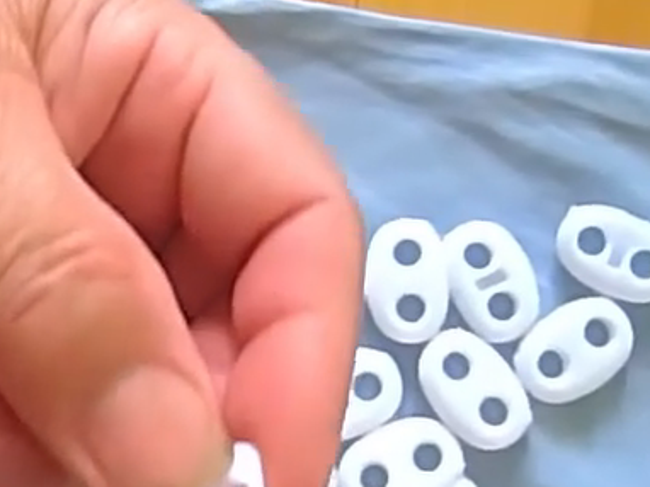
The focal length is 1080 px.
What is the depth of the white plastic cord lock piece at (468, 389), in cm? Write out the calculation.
Edges: (437, 335), (513, 443)
True size: about 2.4 cm
Size in the image = sqrt((513 - 437)^2 + (443 - 335)^2) = 132 px
Distance = focal length * true size / size in the image = 1080 * 2.4 / 132 = 19.6 cm
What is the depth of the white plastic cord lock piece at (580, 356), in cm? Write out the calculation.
Edges: (523, 386), (626, 313)
True size: about 2.3 cm
Size in the image = sqrt((626 - 523)^2 + (386 - 313)^2) = 126 px
Distance = focal length * true size / size in the image = 1080 * 2.3 / 126 = 19.7 cm
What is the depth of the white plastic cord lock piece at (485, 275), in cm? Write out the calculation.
Edges: (491, 221), (491, 343)
True size: about 2.2 cm
Size in the image = 343 - 221 = 122 px
Distance = focal length * true size / size in the image = 1080 * 2.2 / 122 = 19.5 cm
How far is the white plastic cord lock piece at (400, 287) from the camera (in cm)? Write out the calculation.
Edges: (406, 217), (406, 343)
True size: about 2.3 cm
Size in the image = 343 - 217 = 126 px
Distance = focal length * true size / size in the image = 1080 * 2.3 / 126 = 19.7 cm
